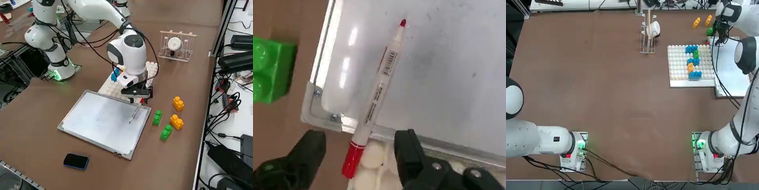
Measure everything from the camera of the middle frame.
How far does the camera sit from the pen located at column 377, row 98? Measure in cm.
About 18.6 centimetres.
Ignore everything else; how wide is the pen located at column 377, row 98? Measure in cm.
About 1.5 centimetres.
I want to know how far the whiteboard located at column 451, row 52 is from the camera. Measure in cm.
About 19.8 centimetres.
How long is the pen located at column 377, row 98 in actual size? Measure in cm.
About 16.8 centimetres.
